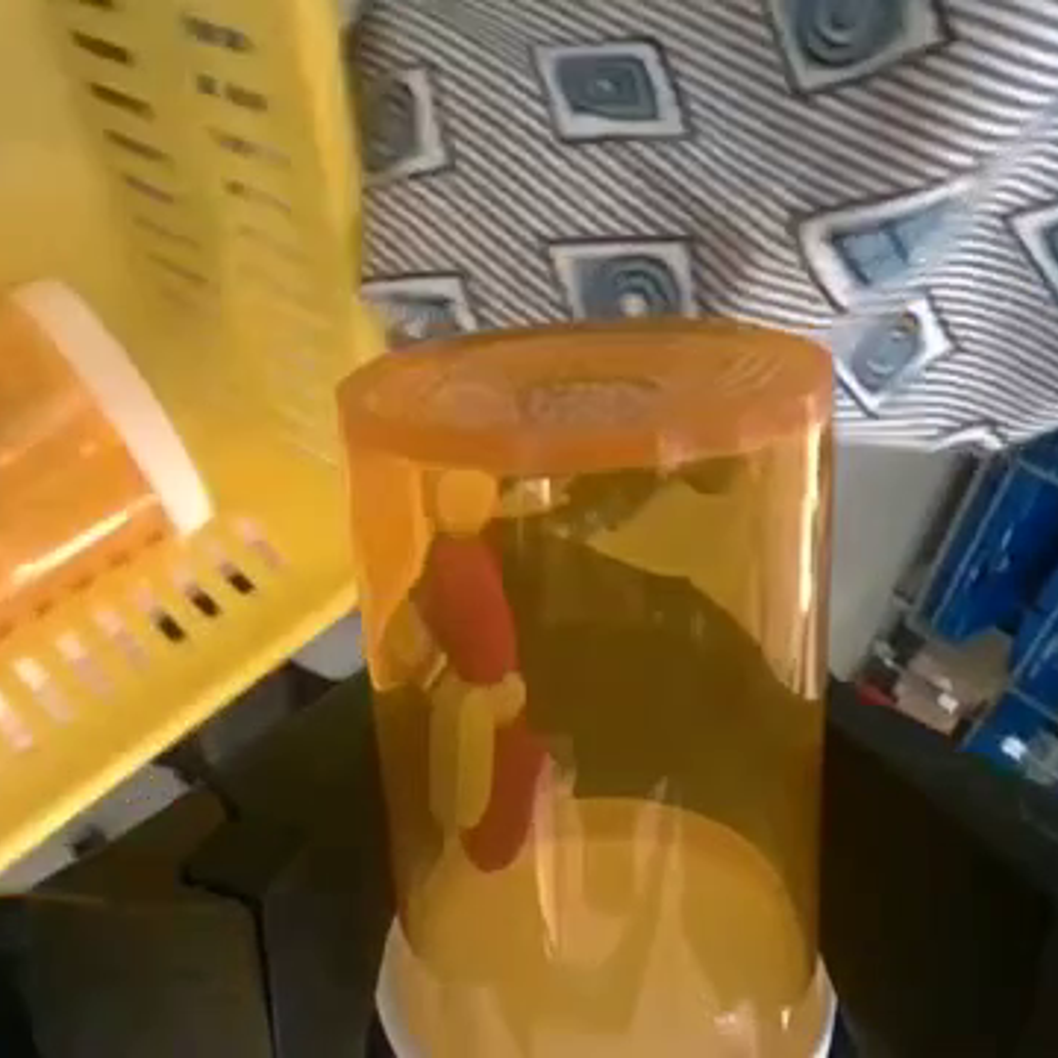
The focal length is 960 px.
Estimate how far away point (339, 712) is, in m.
0.089
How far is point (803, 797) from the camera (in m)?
0.079
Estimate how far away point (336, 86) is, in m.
0.116
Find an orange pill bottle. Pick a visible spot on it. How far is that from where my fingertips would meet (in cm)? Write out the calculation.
Where the fingertips would meet: at (596, 704), depth ≈ 11.0 cm
Orange pill bottle: at (589, 706), depth ≈ 7.0 cm
Ahead = object depth - fingertip depth = 7.0 - 11.0 = -4.0 cm
Right of the fingertips ≈ -0.4 cm
Down from the fingertips ≈ -0.7 cm
Total distance = √(ahead² + right² + down²) = √((-4.0)² + (-0.4)² + (-0.7)²) = 4.1 cm
